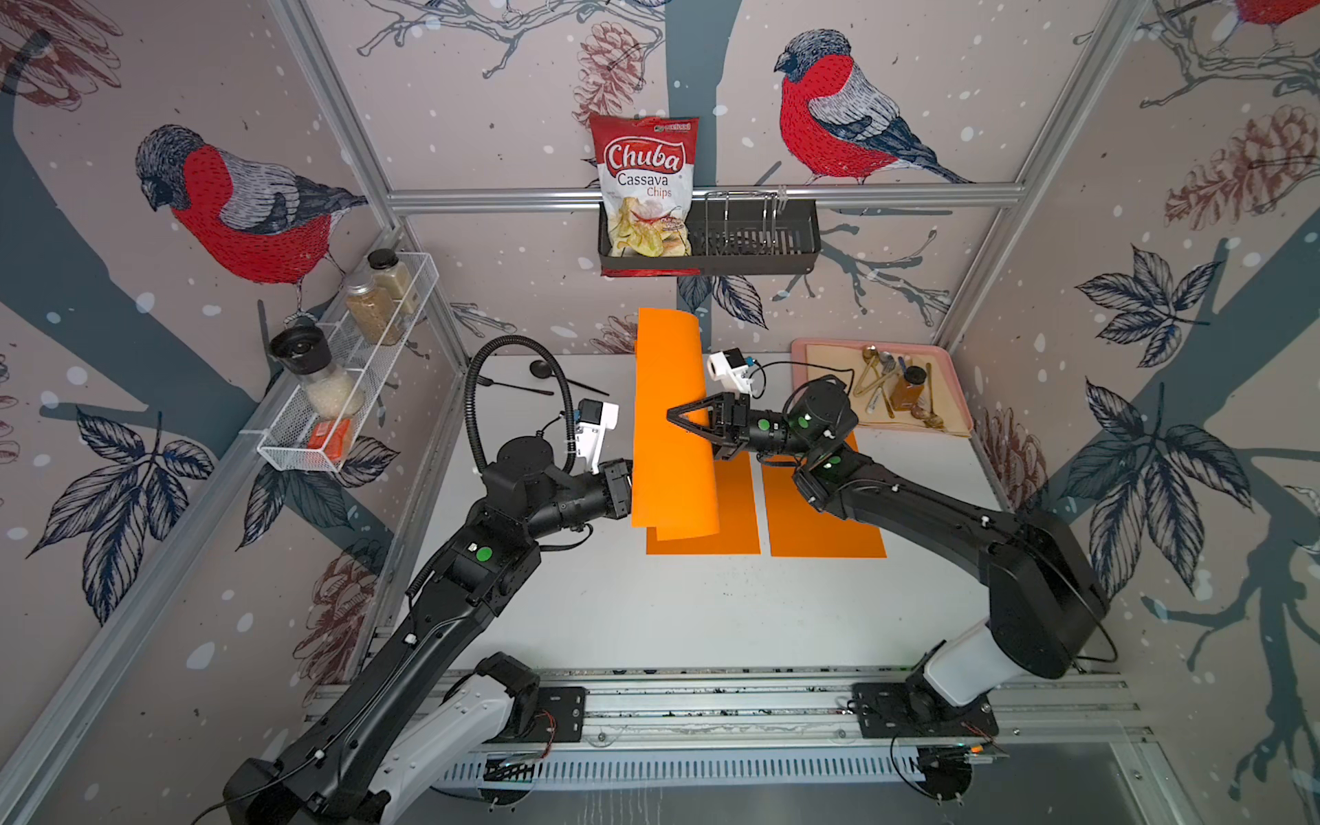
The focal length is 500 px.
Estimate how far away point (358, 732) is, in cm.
40.6
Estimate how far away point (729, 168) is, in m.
0.95
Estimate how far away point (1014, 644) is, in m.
0.46
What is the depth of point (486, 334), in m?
1.23
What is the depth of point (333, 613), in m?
0.82
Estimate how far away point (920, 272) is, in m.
1.12
